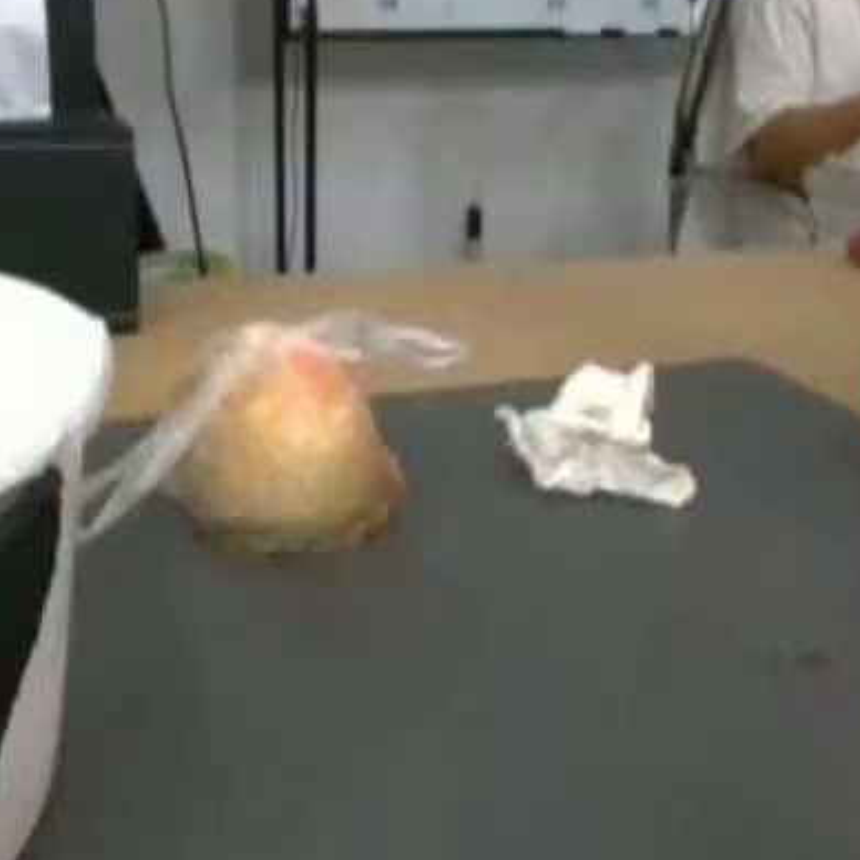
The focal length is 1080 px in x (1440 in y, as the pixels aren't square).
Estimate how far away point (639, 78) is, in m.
3.662
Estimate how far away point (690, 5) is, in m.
3.466
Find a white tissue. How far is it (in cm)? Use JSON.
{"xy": [584, 442], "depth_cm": 47.7}
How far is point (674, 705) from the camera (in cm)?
35.3
